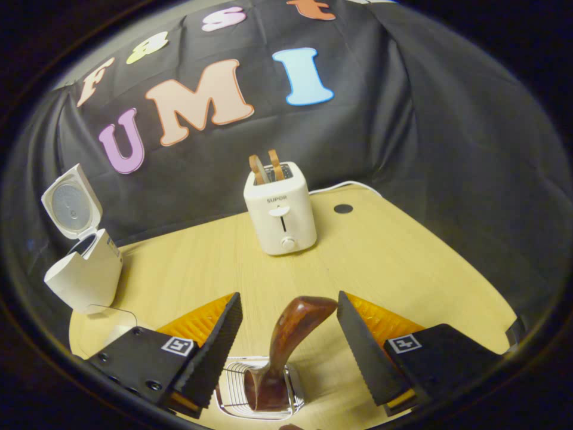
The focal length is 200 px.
> Okay, the point at [418, 179] versus the table at [416, 269]: which one's closer to the camera?
The table at [416, 269]
> Estimate the camera's range to the white toaster at [281, 210]. I need it in centimetres.
Around 35.4 cm
> Along the viewing direction, how far away is the point at [343, 124], in centimetres?
Around 59.3 cm
> Estimate the camera's range to the point at [444, 162]. I need it in centimetres.
Around 54.0 cm
